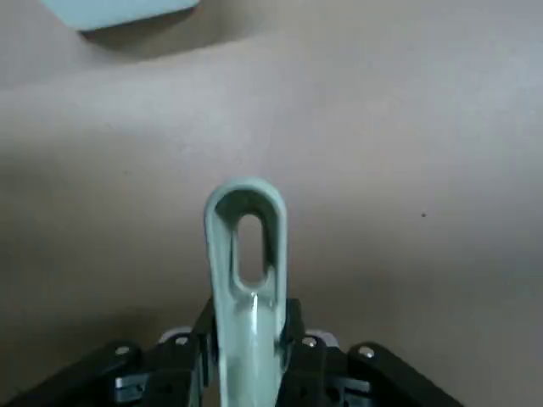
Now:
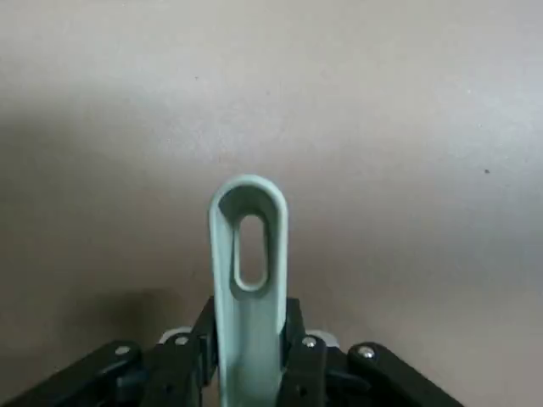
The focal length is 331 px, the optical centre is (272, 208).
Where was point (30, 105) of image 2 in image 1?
[49, 186]
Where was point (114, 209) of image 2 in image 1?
[128, 268]
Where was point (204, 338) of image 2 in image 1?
on the gripper
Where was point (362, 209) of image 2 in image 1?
[321, 256]
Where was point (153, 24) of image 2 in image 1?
[140, 106]
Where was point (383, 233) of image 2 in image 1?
[339, 274]
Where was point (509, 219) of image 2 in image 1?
[439, 255]
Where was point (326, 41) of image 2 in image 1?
[286, 112]
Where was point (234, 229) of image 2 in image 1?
moved
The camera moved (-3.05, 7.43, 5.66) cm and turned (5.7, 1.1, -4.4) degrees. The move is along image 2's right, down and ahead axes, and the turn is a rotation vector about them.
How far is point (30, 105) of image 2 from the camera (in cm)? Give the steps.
In image 1: (49, 186)
Lens distortion: small
Corrected for the turn = (49, 186) rotated by (-5.7, -1.1, 4.4) degrees = (42, 201)
Shift in y = 201 - 105 = 96 px
Pixels from centre = 201 - 208 = -7 px
Depth = (focal length × move down - pixels from centre × move ahead) / shift = (331 × 7.43 - (-7) × 5.66) / 96 = (2459.33 - (-39.62)) / 96 = 2498.95 / 96 = 26.0 cm
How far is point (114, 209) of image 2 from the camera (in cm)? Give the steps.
In image 1: (128, 268)
Lens distortion: small
Corrected for the turn = (128, 268) rotated by (-5.7, -1.1, 4.4) degrees = (112, 291)
Shift in y = 291 - 209 = 82 px
Pixels from centre = 291 - 208 = 83 px
Depth = (focal length × move down - pixels from centre × move ahead) / shift = (331 × 7.43 - 83 × 5.66) / 82 = (2459.33 - 469.78) / 82 = 1989.55 / 82 = 24.3 cm
